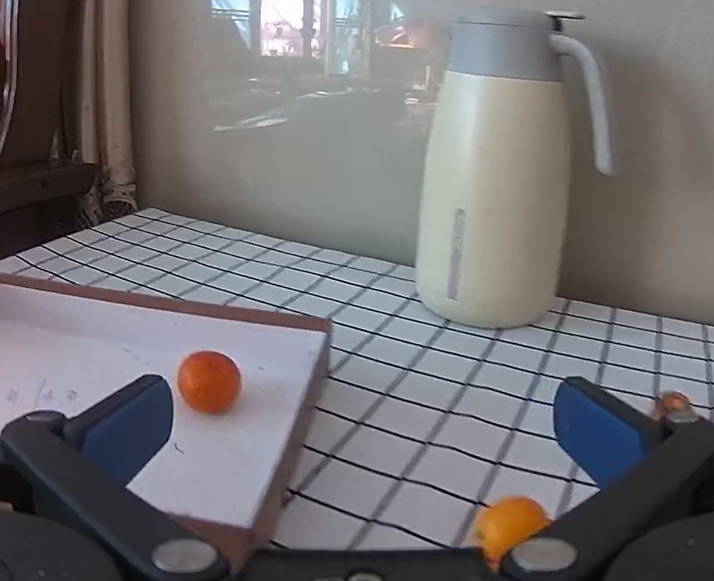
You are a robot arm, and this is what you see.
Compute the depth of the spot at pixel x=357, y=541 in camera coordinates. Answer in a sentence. The depth is 29.9cm.
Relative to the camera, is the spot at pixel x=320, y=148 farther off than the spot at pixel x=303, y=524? Yes.
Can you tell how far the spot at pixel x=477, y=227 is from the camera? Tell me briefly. 49.1cm, roughly.
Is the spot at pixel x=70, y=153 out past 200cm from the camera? No.
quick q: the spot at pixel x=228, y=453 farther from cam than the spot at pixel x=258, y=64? No.
